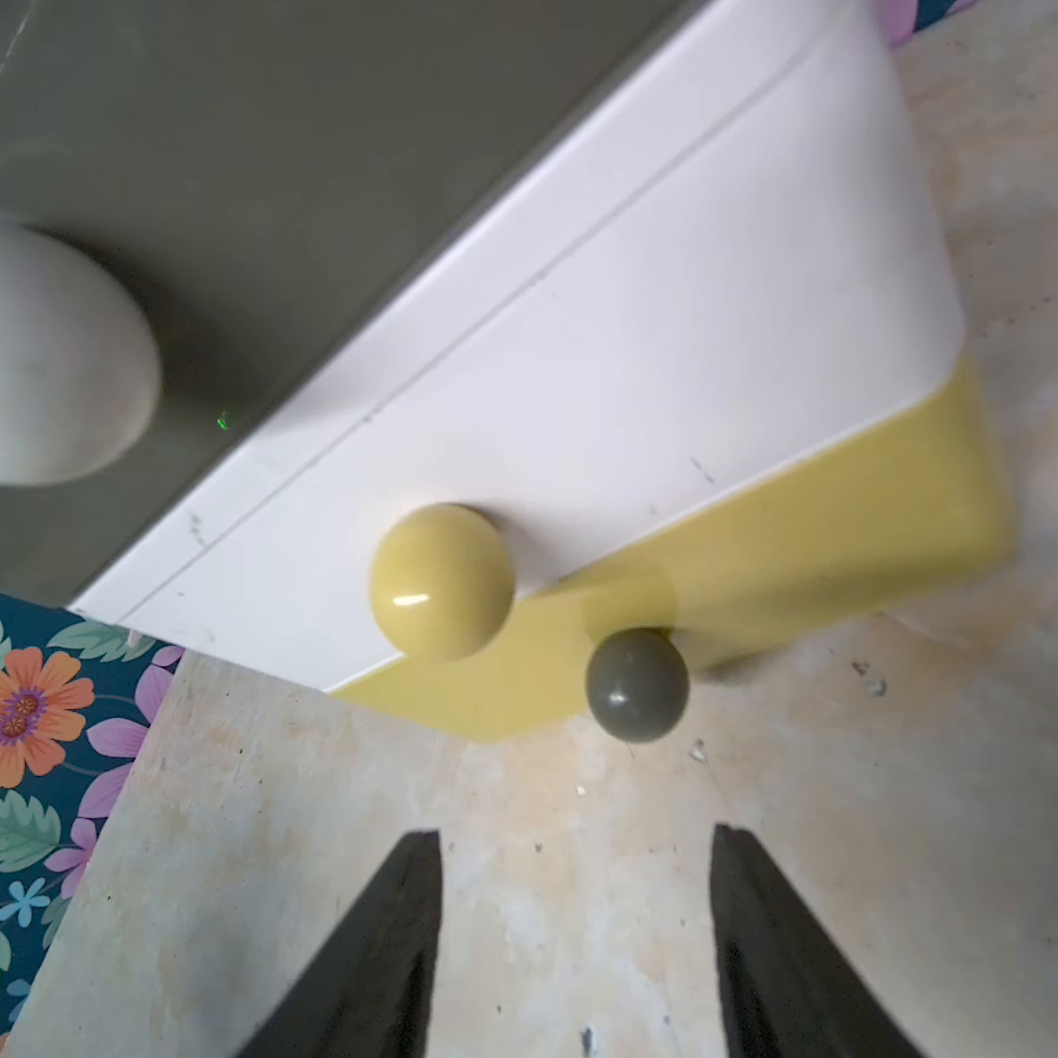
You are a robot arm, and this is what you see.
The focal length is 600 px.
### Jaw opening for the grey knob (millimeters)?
27

